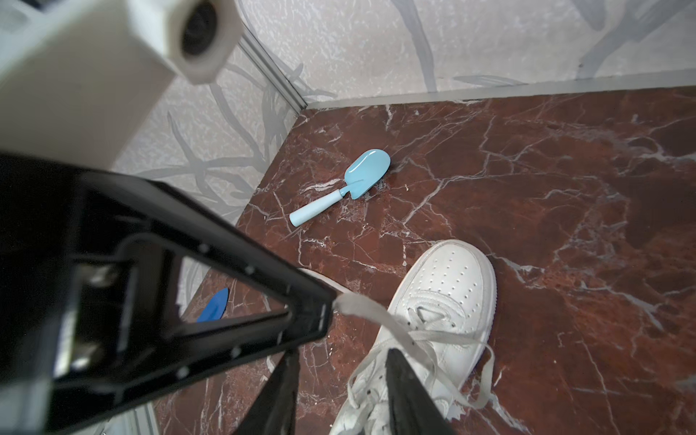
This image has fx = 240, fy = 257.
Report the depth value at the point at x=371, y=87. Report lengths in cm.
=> 52.7 cm
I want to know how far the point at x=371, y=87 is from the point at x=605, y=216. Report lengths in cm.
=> 43.5 cm
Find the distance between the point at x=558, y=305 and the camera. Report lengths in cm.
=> 22.8 cm
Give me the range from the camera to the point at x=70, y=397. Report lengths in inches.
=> 2.5 in
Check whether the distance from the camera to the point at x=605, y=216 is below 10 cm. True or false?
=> false
